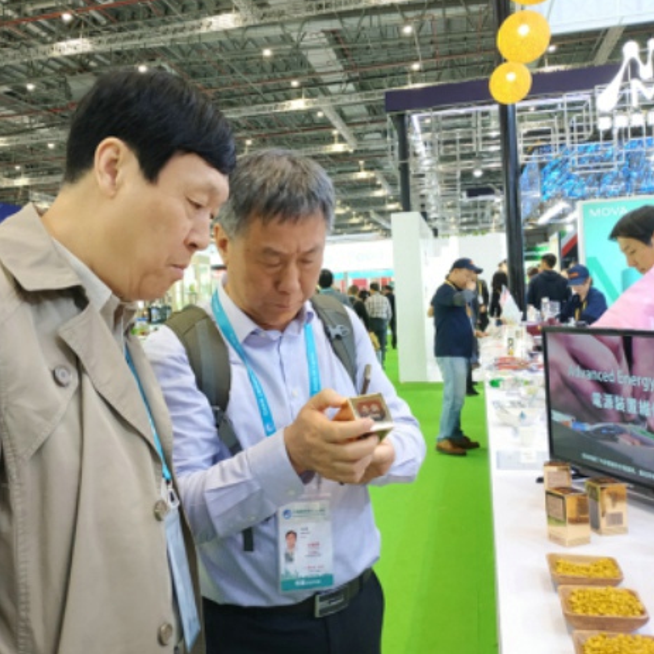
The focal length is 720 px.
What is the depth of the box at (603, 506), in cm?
132.9
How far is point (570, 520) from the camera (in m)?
1.26
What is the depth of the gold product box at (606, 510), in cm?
132.9
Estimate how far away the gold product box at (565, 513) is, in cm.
128.6
